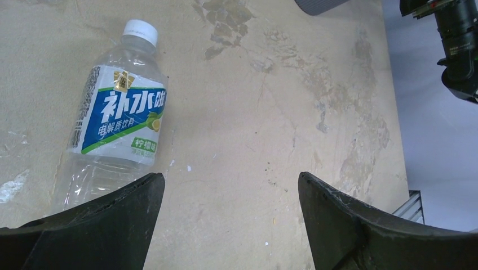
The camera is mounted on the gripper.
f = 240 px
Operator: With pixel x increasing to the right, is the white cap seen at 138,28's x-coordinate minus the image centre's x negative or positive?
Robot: Negative.
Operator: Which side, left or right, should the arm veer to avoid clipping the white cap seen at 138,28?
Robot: Right.
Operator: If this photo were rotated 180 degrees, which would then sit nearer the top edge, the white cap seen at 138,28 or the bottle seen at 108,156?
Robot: The bottle.
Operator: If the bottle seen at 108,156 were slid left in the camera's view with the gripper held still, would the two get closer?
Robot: No.
